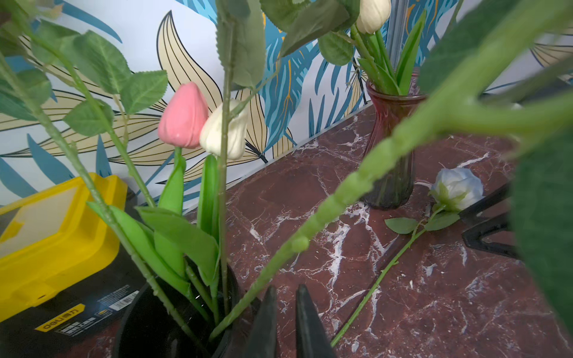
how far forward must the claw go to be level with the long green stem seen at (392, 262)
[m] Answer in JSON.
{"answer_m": 0.168}

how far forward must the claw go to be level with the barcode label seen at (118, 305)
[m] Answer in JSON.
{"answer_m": 0.131}

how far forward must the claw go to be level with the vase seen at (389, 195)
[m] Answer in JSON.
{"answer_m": 0.251}

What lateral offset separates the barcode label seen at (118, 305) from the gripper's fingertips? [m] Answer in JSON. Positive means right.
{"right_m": -0.259}

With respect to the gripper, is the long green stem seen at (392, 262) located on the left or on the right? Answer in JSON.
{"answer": "right"}

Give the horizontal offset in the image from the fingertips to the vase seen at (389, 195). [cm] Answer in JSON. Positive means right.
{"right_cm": 18.8}

